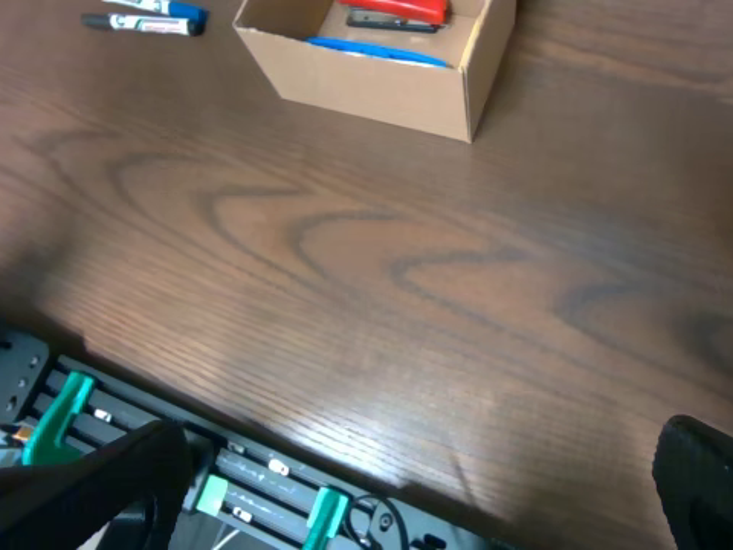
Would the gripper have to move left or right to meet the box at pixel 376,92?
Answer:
left
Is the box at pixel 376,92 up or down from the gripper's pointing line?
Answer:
up
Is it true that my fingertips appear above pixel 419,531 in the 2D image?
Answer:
yes
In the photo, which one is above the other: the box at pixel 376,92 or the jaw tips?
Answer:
the box at pixel 376,92
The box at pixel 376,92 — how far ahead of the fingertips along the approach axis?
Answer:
~357 mm
